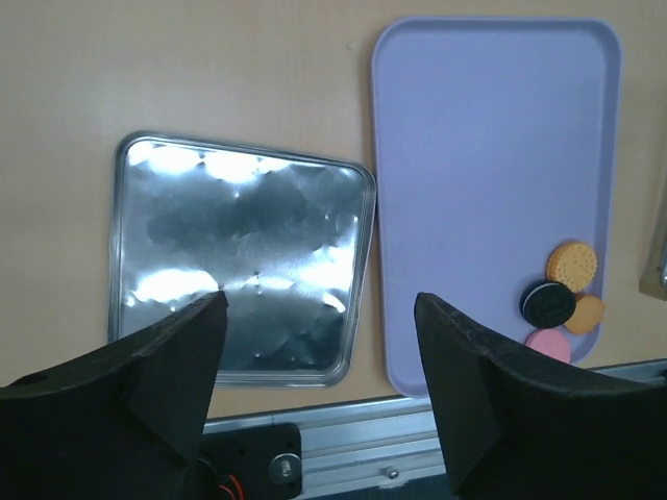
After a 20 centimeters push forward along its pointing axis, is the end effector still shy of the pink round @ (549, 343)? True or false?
False
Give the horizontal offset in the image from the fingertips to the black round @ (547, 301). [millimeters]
Right: 194 millimeters
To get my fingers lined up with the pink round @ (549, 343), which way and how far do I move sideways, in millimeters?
Right: 205 millimeters
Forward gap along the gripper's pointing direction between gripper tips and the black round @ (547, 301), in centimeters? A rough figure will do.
11 centimeters
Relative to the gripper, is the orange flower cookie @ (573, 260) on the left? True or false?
False
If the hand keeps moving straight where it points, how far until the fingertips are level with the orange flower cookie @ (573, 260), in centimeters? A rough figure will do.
14 centimeters
